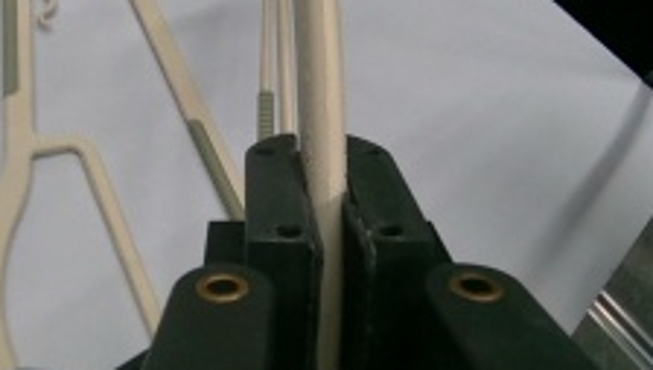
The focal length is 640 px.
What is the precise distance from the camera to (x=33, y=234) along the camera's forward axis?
221mm

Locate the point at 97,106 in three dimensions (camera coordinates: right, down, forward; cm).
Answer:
(-10.0, -3.4, 26.4)

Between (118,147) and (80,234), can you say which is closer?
(80,234)

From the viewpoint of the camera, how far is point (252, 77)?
31.7cm

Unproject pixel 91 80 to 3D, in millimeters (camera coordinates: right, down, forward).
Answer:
(-105, -47, 270)

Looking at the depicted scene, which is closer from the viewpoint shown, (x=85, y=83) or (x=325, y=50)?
(x=325, y=50)

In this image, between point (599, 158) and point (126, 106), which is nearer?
point (126, 106)

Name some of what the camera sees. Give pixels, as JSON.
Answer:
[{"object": "lifted cream hanger", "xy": [319, 77]}]

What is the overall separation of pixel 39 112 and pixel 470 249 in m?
0.211

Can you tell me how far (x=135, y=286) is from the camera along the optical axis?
22.9cm

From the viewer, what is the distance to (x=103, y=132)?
25.8 centimetres

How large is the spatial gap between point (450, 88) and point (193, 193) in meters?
0.190

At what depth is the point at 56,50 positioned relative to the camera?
0.882 ft

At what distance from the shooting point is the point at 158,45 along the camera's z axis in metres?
0.297

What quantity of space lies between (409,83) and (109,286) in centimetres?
21.7

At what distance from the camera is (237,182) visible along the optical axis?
10.83 inches

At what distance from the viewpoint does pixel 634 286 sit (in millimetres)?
1447

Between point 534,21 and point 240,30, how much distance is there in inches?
9.87
